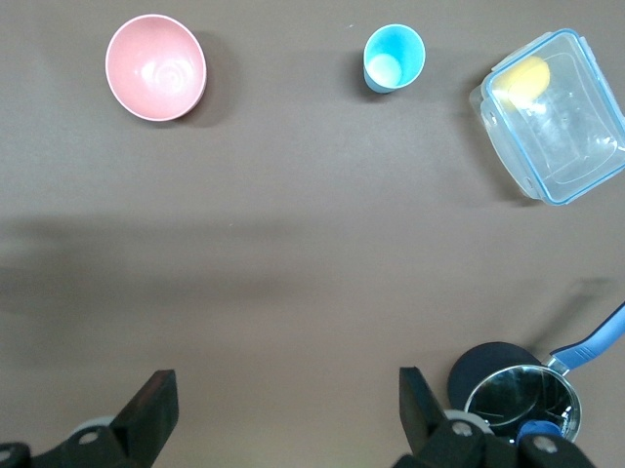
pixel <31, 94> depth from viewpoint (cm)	55
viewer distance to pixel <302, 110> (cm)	55
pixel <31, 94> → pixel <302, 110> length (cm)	40
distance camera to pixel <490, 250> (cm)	59
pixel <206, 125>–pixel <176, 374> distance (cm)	41
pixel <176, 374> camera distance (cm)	63
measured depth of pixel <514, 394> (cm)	59
